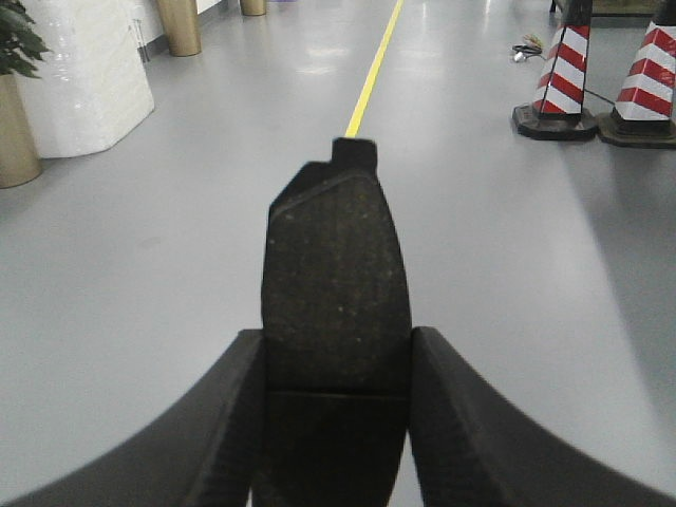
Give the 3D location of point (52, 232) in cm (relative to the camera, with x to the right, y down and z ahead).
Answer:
(-111.7, -2.0, 205.7)

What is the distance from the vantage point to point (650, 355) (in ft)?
4.710

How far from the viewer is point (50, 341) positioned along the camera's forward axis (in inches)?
61.32

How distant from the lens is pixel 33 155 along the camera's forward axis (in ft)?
7.973

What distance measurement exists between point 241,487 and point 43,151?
2.880 meters

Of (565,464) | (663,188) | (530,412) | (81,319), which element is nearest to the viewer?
(565,464)

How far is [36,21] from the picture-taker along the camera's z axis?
224.3cm

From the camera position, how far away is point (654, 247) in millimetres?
1835

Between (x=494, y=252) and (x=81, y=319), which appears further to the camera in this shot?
(x=494, y=252)

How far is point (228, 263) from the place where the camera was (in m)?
1.832

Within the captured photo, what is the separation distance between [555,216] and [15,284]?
1.972 meters

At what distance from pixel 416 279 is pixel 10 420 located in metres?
1.209

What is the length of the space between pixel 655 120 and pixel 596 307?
4.502 feet

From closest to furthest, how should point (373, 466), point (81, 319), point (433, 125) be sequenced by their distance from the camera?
point (373, 466), point (81, 319), point (433, 125)

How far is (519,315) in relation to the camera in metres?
1.581

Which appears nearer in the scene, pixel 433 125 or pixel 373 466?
pixel 373 466

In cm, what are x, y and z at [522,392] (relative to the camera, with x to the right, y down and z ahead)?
(47.6, 39.8, 134.7)

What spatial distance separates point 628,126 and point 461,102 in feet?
2.885

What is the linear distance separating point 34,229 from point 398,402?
90.73 inches

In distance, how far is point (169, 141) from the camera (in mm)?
2743

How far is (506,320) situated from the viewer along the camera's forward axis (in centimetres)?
156.2

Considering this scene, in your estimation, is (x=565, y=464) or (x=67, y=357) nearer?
(x=565, y=464)

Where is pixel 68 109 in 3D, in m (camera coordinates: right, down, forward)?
(-1.275, -0.611, 2.485)
